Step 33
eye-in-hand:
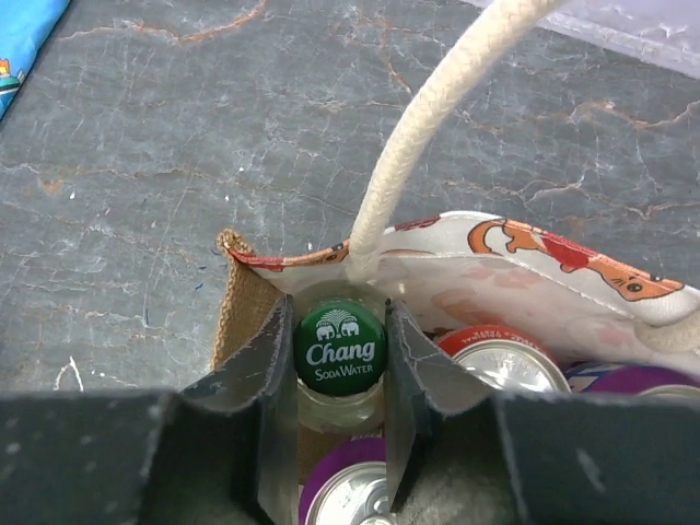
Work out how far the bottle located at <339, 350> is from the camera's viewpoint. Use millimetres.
approx. 117 mm
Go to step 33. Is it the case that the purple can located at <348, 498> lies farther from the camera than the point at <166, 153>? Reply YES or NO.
NO
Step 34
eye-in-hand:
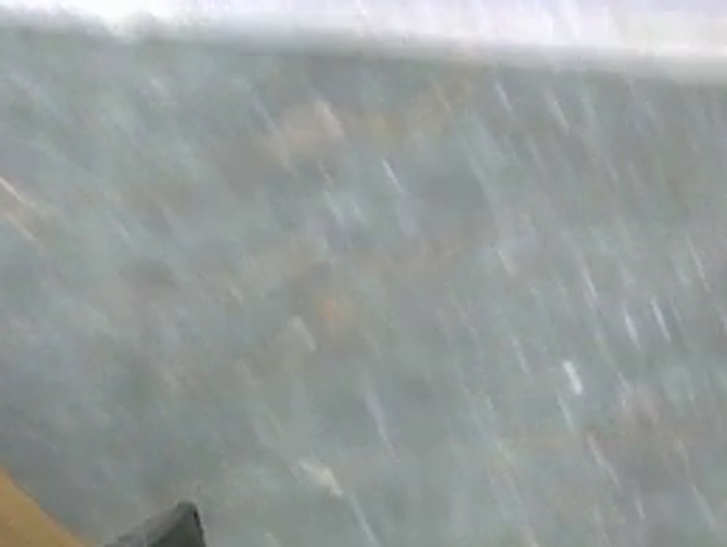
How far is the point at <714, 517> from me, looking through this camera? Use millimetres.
approx. 408 mm
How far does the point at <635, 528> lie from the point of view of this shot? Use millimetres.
approx. 407 mm
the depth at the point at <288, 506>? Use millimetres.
approx. 417 mm
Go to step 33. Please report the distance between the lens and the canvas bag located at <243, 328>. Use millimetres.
approx. 146 mm
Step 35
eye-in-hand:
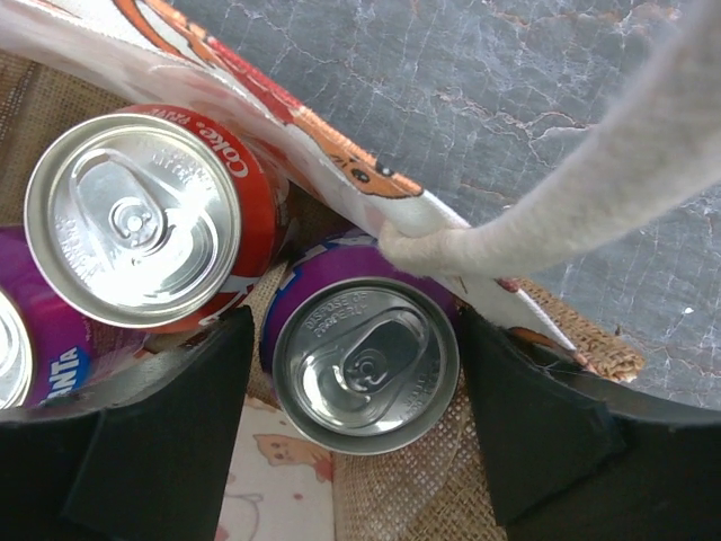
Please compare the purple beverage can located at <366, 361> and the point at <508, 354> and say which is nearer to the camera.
the point at <508, 354>
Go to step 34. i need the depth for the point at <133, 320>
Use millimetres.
approx. 458 mm
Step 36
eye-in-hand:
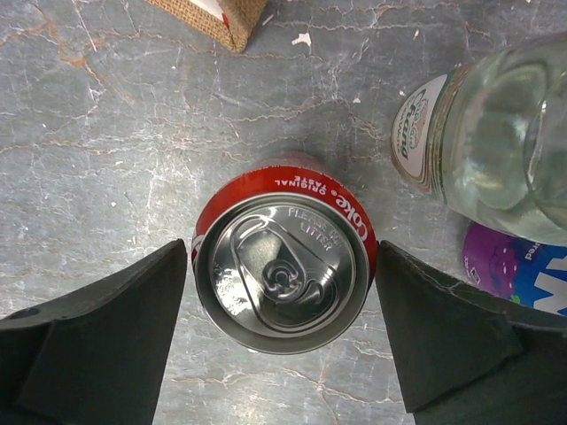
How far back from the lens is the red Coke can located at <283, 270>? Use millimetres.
approx. 113 mm
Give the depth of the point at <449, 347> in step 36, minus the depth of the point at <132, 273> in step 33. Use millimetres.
-223 mm
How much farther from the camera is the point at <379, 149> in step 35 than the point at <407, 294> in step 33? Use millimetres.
30 mm
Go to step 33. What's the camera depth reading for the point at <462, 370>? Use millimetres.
approx. 88 mm
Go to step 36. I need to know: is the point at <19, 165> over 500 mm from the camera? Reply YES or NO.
NO
